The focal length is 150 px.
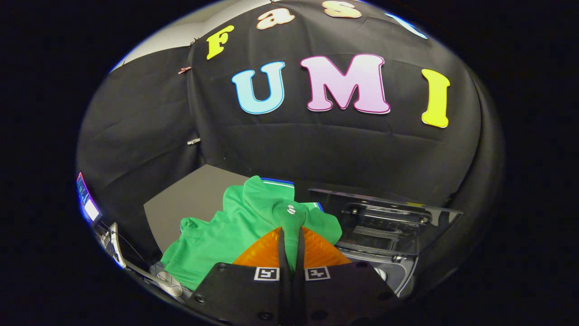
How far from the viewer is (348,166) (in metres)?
0.73

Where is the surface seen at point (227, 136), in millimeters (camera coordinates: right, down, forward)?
(-499, -282, 1022)

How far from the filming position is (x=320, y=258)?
0.272 ft

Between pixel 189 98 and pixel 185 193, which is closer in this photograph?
pixel 185 193

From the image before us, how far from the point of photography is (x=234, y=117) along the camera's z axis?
885 millimetres

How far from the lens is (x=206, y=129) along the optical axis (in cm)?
105.9

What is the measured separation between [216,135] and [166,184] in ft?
2.19

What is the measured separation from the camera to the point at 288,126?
75.0cm

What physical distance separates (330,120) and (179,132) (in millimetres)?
1160

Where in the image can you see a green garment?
(235, 226)

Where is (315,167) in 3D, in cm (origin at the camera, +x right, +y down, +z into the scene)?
(12.7, -1.1, 82.3)

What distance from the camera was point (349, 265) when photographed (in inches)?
2.51

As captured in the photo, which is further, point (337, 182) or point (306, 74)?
point (337, 182)

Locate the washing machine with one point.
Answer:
[393, 272]

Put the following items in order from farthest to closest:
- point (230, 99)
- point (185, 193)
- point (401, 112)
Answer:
point (230, 99) > point (401, 112) > point (185, 193)

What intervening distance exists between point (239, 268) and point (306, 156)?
2.522 ft

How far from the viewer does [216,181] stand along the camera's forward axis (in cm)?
41.4

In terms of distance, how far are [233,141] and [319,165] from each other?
25.89 inches

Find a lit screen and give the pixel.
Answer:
(86, 199)

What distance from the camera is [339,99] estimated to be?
559 mm
